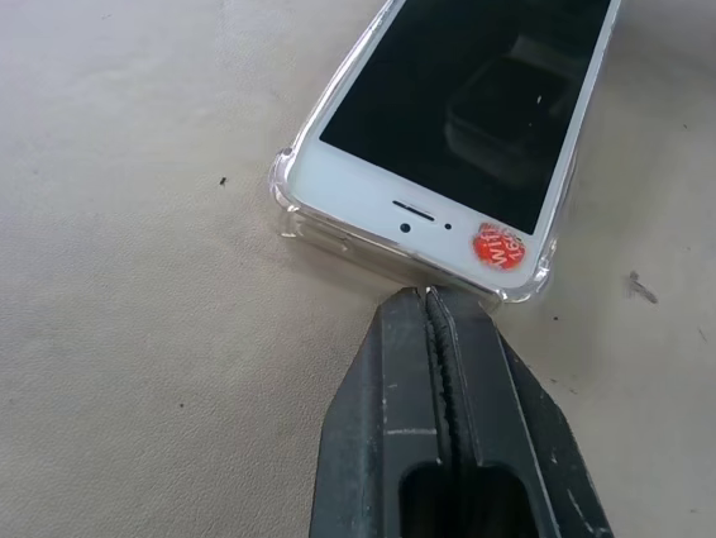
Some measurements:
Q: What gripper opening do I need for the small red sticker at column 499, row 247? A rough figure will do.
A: It's about 11 mm across.
